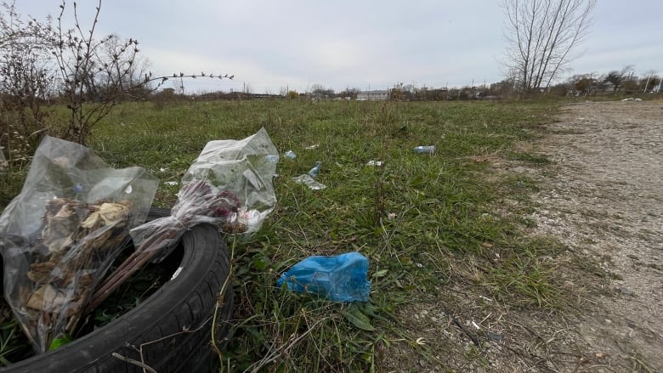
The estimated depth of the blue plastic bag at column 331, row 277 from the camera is 0.798 m.
